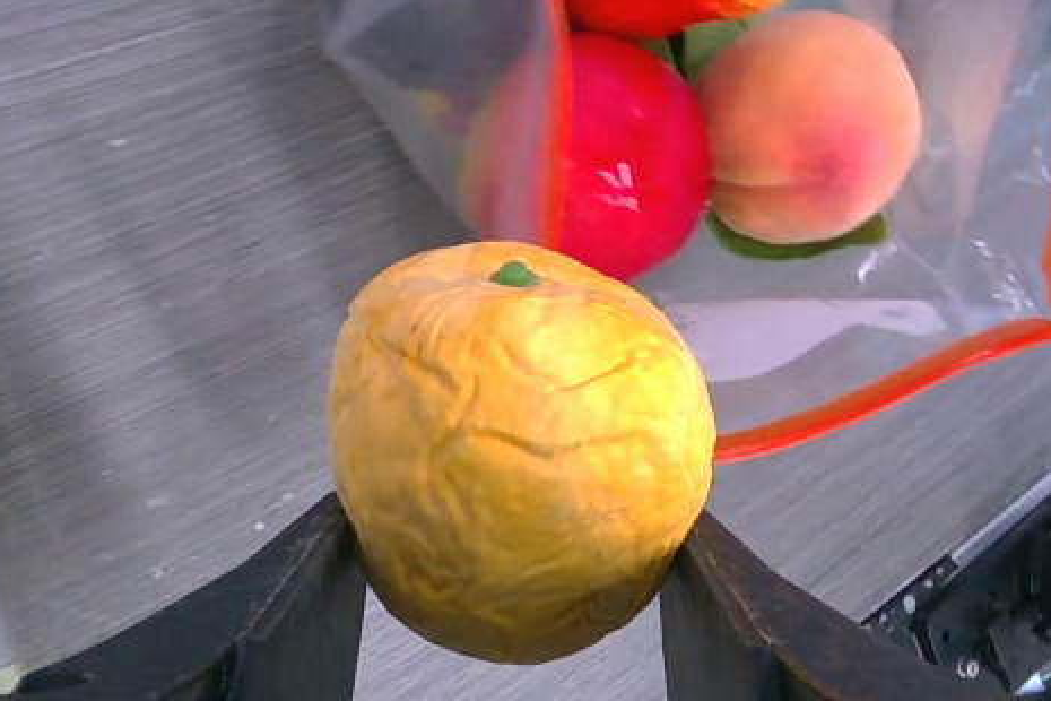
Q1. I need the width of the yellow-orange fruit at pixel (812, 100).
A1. 6.3 centimetres.

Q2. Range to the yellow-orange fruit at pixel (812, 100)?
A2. 26.0 centimetres.

